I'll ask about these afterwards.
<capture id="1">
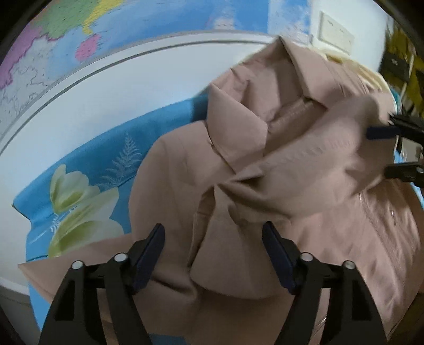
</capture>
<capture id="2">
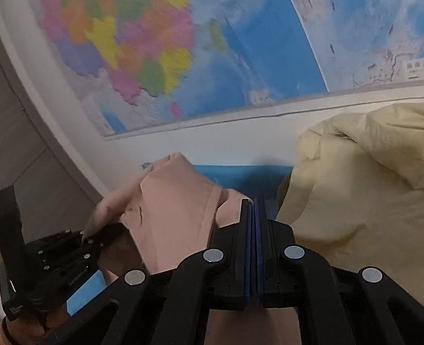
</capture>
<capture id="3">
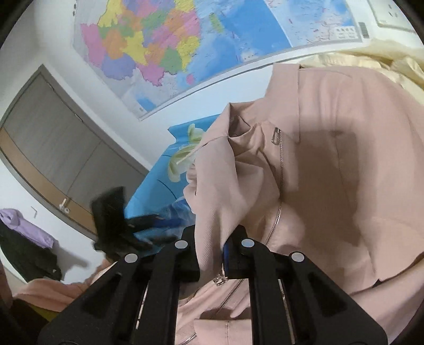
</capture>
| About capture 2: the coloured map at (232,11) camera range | 23.1 centimetres |
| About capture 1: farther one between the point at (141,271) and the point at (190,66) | the point at (190,66) |
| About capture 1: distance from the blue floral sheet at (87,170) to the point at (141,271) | 24.9 centimetres |
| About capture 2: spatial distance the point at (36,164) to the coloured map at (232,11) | 161.0 centimetres |
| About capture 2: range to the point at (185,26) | 28.4 centimetres |
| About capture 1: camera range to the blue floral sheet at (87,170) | 22.7 centimetres |
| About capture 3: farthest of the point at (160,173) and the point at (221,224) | the point at (160,173) |
